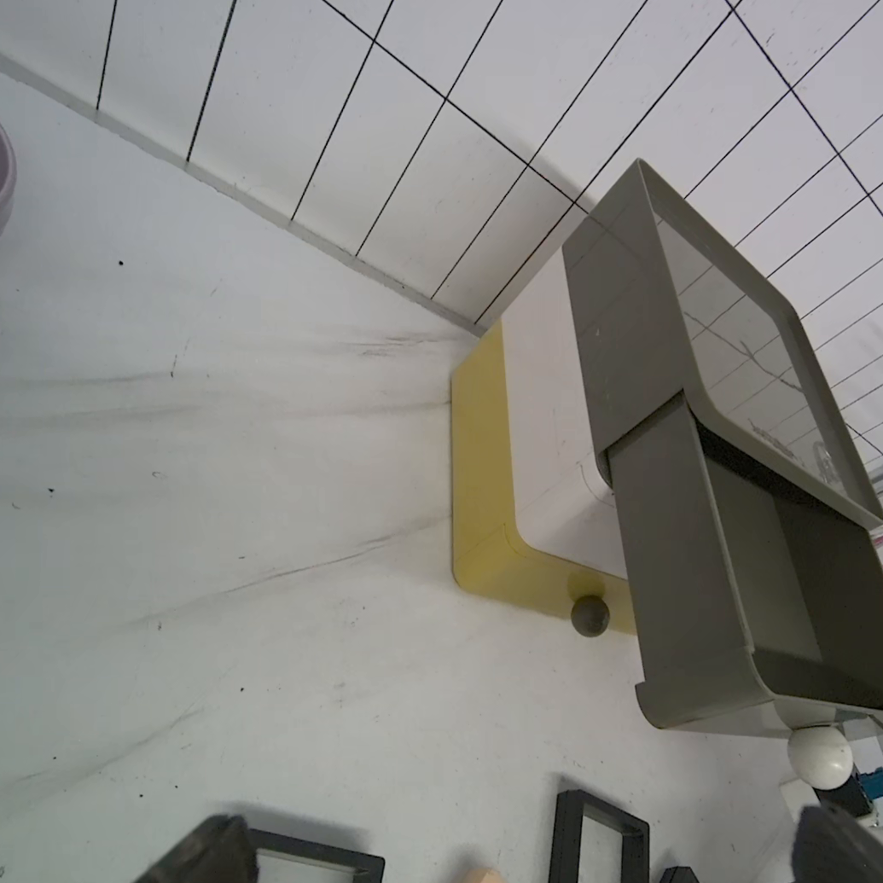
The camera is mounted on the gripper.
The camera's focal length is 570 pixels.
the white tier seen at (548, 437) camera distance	0.347 m
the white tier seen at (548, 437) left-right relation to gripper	right
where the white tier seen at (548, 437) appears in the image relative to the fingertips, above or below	above
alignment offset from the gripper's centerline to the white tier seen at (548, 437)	right by 0.027 m, down by 0.033 m
